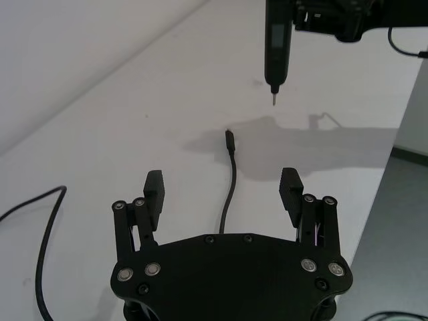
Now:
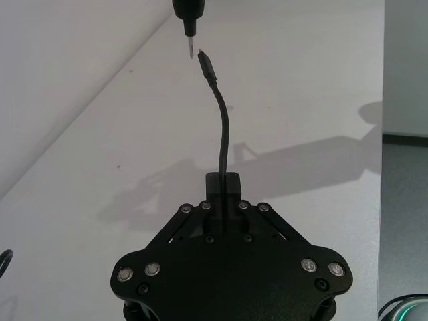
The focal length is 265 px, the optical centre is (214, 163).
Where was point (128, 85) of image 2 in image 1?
[171, 47]
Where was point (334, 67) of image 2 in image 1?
[373, 61]
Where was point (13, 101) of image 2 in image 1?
[67, 41]
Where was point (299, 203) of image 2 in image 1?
[304, 175]
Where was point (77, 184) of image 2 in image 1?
[109, 125]
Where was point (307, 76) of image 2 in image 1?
[343, 66]
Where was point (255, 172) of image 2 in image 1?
[270, 141]
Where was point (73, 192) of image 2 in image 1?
[105, 130]
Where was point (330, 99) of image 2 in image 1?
[360, 90]
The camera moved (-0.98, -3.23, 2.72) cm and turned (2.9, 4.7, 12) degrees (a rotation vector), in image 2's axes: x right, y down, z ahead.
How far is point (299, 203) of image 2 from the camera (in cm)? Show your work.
In image 1: (304, 175)
Lens distortion: small
With the camera's turn undone = (304, 175) rotated by (-2.9, -4.7, -12) degrees = (283, 172)
Shift in y = 172 − 203 = -31 px
Pixels from centre = 172 − 163 = 9 px
Depth = (focal length × move down − pixels from centre × move ahead) ÷ shift = (265 × (-3.23) − 9 × 2.72) ÷ (-31) = (-855.95 − 24.48) ÷ (-31) = -880.43 ÷ (-31) = 28.4 cm
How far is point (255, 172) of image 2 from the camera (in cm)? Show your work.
In image 1: (270, 141)
Lens distortion: small
With the camera's turn undone = (270, 141) rotated by (-2.9, -4.7, -12) degrees = (243, 146)
Shift in y = 146 − 172 = -26 px
Pixels from centre = 146 − 163 = -17 px
Depth = (focal length × move down − pixels from centre × move ahead) ÷ shift = (265 × (-3.23) − (-17) × 2.72) ÷ (-26) = (-855.95 − (-46.24)) ÷ (-26) = -809.71 ÷ (-26) = 31.1 cm
